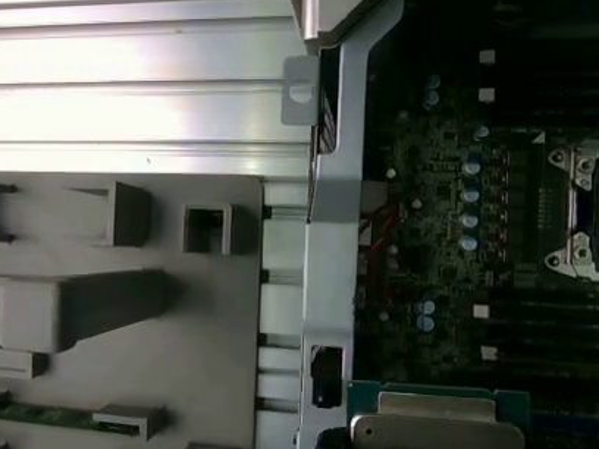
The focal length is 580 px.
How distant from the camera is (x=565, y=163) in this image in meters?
0.323

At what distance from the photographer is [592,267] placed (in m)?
0.320

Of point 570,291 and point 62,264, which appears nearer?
point 570,291

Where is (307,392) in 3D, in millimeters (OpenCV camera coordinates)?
(2, 54, 187)

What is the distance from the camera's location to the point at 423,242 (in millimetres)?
331

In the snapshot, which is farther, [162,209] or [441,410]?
[162,209]

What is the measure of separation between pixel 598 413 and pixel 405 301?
4.49 inches

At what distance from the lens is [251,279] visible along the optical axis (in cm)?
35.2

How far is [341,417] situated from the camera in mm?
185

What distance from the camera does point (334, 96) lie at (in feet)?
0.673

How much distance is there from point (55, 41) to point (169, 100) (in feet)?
0.305

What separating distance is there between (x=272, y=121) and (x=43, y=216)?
163 millimetres

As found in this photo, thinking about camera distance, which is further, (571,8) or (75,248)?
(75,248)

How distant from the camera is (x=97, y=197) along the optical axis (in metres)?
0.366

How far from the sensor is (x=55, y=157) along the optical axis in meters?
0.377

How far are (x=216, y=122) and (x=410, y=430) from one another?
10.66 inches

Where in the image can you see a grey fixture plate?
[107,332]

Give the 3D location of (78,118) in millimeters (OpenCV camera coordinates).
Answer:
(-146, -71, 376)
